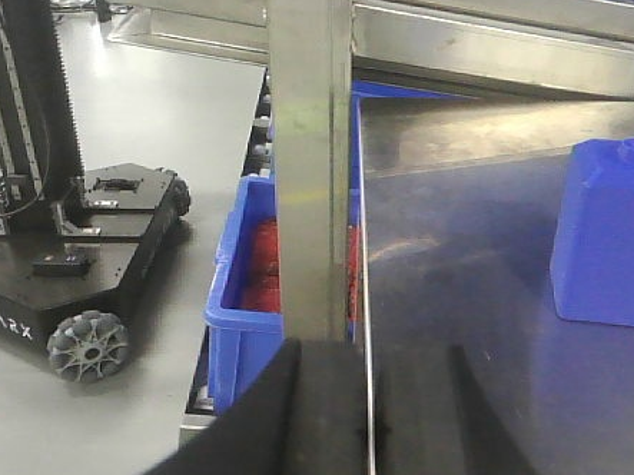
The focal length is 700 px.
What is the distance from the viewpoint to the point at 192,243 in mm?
1563

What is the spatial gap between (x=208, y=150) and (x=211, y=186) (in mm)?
214

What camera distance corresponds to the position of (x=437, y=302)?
0.321 meters

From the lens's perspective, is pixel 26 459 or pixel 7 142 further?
pixel 7 142

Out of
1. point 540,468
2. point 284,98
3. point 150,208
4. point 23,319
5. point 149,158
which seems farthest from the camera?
point 149,158

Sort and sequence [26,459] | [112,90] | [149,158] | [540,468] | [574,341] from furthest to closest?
1. [112,90]
2. [149,158]
3. [26,459]
4. [574,341]
5. [540,468]

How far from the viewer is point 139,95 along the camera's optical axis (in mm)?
2328

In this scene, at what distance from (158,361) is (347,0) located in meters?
0.888

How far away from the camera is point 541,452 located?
25.3 centimetres

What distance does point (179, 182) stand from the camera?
157.9 cm

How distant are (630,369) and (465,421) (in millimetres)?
231

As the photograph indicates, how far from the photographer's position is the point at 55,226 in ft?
4.403

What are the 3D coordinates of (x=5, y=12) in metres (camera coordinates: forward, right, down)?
(1.115, -0.479, -0.348)

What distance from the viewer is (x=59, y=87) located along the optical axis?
4.136ft

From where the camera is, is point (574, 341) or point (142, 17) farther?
point (142, 17)

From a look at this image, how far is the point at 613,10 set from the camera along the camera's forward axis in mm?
559

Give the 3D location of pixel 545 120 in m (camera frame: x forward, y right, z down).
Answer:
(0.513, 0.169, -0.086)

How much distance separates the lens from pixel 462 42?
52.9 centimetres

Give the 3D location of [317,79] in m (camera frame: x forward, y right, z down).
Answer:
(0.526, 0.000, -0.118)

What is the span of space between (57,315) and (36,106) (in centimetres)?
35.3

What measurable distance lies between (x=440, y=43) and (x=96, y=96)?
196.9 centimetres

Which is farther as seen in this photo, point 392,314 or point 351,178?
point 351,178

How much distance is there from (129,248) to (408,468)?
130.2 centimetres
